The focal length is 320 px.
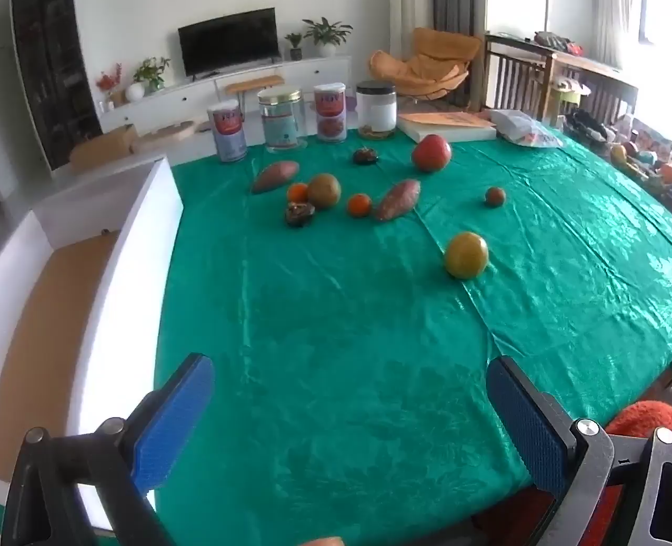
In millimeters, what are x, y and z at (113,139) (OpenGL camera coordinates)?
(-1888, 1100, -2091)

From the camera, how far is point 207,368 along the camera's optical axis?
109 millimetres

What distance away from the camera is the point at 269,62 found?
8.027ft

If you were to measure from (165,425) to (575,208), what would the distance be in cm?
61.6

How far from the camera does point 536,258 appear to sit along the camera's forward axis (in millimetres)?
369

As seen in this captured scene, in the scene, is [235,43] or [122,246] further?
[235,43]

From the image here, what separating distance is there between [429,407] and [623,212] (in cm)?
55.8

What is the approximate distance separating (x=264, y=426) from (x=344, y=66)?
303.4 cm

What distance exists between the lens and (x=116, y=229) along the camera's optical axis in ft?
1.526

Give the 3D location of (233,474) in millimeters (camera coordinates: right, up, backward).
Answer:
(-84, -164, -219)

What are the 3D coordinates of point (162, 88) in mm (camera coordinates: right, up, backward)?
(-1596, 1657, -2297)

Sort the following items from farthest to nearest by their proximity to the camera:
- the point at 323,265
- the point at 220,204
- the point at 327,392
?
the point at 220,204 > the point at 323,265 > the point at 327,392

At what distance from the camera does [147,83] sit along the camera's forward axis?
87.22 inches

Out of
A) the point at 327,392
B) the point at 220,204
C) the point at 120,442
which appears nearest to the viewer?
the point at 120,442

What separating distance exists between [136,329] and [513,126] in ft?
2.656

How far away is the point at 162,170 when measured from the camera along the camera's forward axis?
41.5cm

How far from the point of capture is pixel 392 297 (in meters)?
0.344

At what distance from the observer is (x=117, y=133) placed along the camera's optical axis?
210.6cm

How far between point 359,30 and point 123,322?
3.167 metres

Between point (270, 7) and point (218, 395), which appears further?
point (270, 7)

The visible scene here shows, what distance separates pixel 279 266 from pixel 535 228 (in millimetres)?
369

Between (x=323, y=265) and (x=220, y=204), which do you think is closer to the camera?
(x=323, y=265)

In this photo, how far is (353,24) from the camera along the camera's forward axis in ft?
7.732
